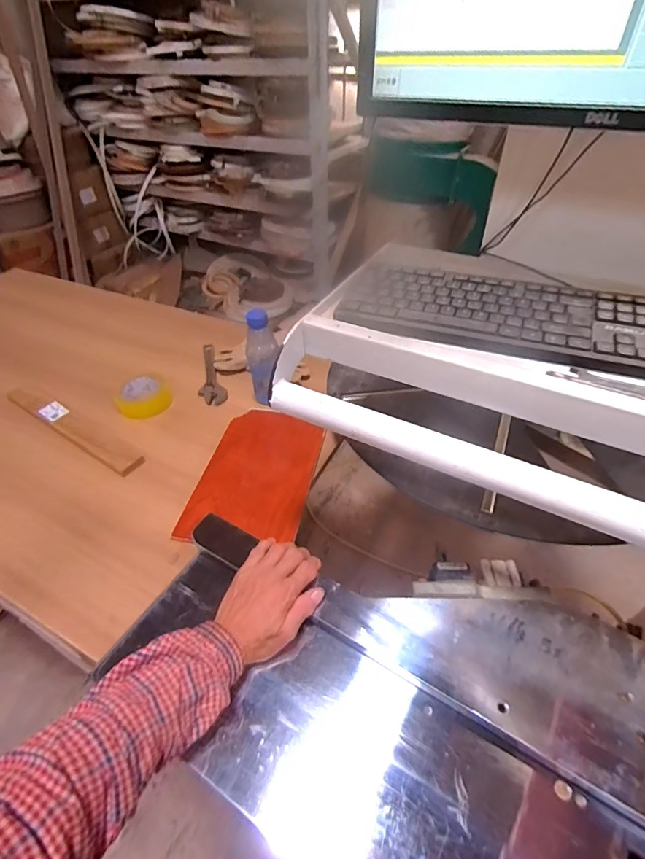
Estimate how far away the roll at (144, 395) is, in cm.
95.3
